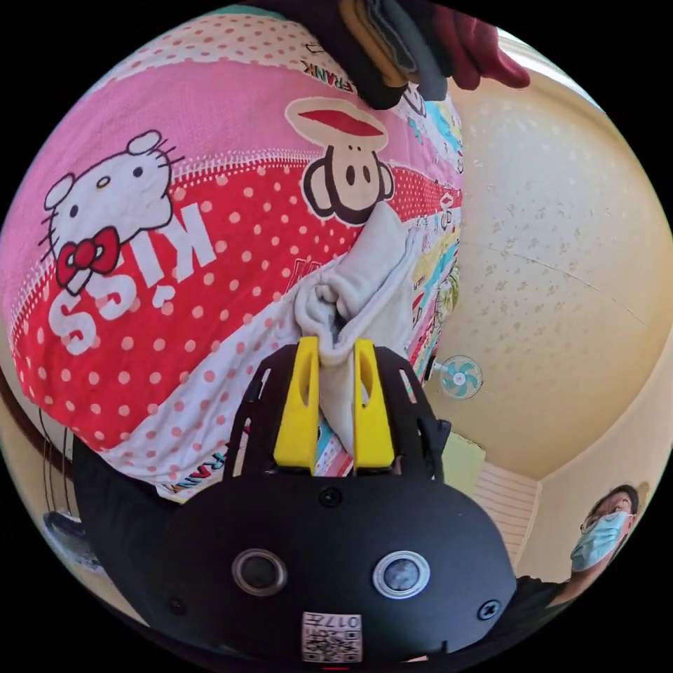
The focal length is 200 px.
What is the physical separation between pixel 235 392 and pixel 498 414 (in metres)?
2.343

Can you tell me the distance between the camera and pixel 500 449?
1721mm

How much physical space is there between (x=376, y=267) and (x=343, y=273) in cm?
4.1

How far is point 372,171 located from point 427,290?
0.547 metres

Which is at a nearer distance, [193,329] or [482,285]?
[193,329]

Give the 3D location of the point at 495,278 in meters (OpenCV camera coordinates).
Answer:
(1.106, -0.453, 1.091)

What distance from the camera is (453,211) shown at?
77.5 centimetres

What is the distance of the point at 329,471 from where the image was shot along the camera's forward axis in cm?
43.6

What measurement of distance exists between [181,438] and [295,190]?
0.747 feet

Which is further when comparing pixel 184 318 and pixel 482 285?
pixel 482 285

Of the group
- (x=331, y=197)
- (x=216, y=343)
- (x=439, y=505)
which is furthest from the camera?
(x=331, y=197)

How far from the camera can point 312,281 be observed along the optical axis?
7.48 inches

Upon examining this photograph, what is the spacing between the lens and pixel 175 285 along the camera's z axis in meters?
0.092

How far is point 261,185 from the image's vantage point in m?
0.115

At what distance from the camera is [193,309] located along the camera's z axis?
0.351 ft

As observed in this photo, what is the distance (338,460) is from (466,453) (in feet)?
7.647

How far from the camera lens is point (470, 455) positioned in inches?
73.01

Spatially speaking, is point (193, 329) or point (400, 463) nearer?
point (400, 463)

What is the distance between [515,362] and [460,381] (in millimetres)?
547

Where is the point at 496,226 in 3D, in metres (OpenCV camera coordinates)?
(1.019, -0.747, 0.892)

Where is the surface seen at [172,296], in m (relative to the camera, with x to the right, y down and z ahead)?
(-0.100, -0.028, 0.092)

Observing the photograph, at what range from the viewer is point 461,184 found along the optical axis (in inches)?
33.32

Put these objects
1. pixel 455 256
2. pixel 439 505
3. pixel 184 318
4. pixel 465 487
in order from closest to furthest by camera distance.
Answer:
pixel 439 505
pixel 184 318
pixel 455 256
pixel 465 487
